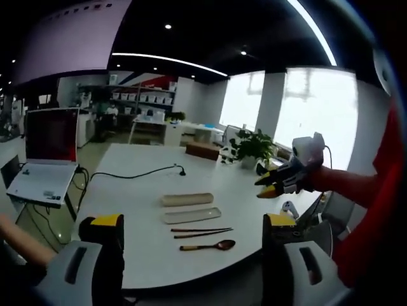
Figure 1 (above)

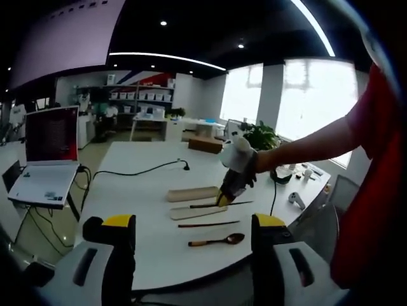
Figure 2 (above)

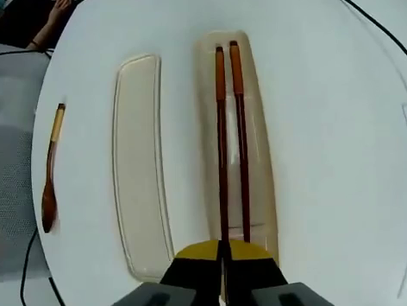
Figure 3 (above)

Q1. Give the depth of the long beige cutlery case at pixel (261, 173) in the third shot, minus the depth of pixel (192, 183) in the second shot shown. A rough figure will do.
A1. -0.53 m

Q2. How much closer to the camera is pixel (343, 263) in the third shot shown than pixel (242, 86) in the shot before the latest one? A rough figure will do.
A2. 3.67 m

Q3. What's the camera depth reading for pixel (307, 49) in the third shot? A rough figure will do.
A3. ~0.15 m

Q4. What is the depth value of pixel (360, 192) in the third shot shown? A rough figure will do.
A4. ~0.12 m

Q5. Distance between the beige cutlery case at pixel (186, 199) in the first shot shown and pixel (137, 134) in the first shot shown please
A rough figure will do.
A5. ~4.57 m

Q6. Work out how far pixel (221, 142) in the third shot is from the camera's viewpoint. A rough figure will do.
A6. ~0.14 m

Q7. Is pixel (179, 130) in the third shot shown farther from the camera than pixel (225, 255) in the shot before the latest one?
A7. no

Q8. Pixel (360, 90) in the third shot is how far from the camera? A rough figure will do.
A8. ~0.13 m

